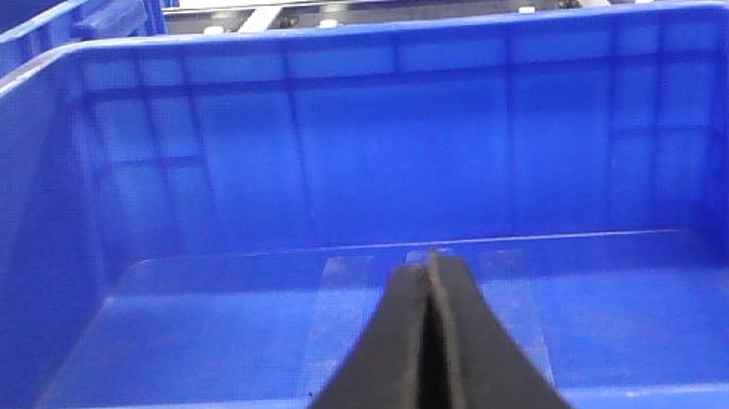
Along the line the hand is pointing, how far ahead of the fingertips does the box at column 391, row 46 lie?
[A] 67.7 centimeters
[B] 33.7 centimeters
B
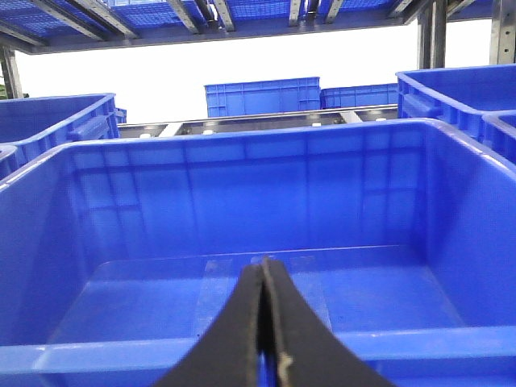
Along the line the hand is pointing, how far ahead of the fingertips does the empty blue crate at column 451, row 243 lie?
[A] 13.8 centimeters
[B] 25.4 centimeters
B
